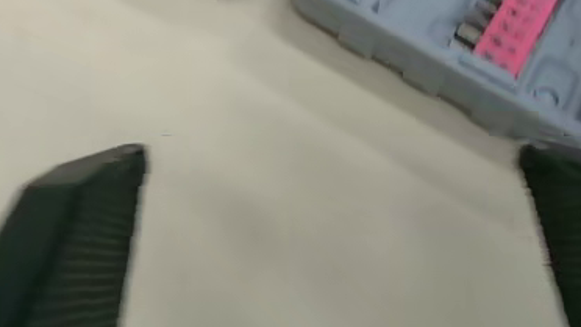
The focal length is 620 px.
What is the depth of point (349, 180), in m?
0.186
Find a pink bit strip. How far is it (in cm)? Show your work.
Position in the image: (509, 39)
Edge pixels: (497, 12), (540, 36)
Size in pixels = √((540 − 497)² + (36 − 12)²) = 49 px
True size ≈ 1.6 cm
Depth = focal length × true size / size in pixels = 620 × 1.6 / 49 = 20.2 cm
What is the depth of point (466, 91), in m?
0.192
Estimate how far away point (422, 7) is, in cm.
21.6
